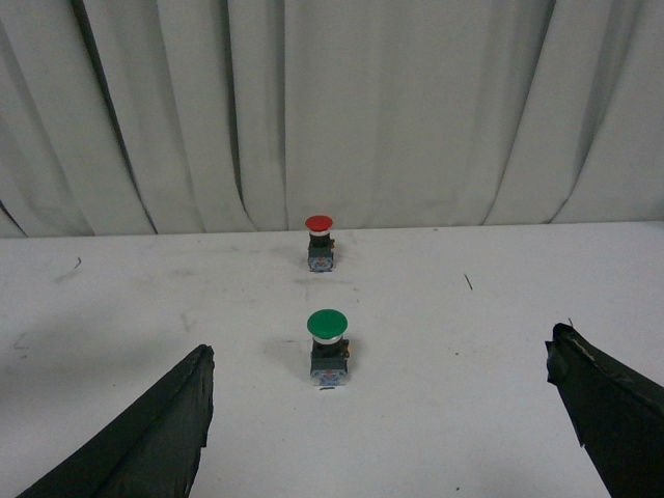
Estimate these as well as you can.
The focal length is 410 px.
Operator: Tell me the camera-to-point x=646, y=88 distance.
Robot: 557 millimetres
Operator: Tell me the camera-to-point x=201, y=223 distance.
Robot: 700 millimetres
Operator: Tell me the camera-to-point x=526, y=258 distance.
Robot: 622 millimetres
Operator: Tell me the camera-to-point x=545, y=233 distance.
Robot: 685 millimetres
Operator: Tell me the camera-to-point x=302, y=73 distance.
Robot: 544 millimetres
